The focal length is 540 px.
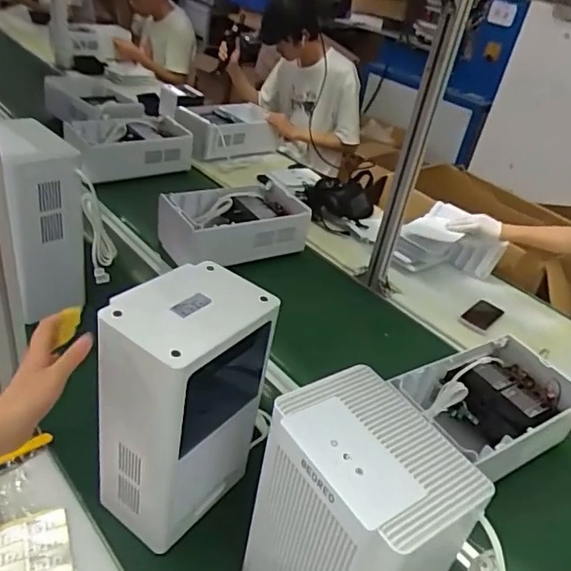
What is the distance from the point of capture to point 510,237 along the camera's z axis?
4.852 ft

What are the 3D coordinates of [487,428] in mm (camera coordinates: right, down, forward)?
(363, 256, 959)

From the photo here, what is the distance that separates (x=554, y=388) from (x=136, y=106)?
1.612 m

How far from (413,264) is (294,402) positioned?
1.024 metres

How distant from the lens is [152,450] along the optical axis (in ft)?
2.202

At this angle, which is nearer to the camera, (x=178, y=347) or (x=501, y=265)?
(x=178, y=347)

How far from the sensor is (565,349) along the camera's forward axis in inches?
52.32

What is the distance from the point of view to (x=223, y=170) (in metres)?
1.867

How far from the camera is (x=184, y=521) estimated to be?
73.6 centimetres

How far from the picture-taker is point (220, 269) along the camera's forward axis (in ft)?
2.425

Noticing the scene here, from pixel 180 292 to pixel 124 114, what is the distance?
4.600 feet

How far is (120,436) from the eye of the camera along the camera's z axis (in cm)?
66.9

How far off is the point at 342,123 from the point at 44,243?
131.9 cm

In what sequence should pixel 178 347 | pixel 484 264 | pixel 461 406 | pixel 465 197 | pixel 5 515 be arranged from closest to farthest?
pixel 178 347 < pixel 5 515 < pixel 461 406 < pixel 484 264 < pixel 465 197

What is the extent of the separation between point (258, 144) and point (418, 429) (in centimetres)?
169.4

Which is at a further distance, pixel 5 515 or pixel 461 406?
pixel 461 406

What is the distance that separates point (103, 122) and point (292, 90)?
0.808m

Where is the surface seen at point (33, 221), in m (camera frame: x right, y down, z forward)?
(-0.460, -0.117, 0.975)

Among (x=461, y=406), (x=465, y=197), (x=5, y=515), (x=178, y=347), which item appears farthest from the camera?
(x=465, y=197)

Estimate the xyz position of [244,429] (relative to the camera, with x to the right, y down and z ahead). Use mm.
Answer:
(-62, 215, 799)

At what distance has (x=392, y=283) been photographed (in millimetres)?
1398

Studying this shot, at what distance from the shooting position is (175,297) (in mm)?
657
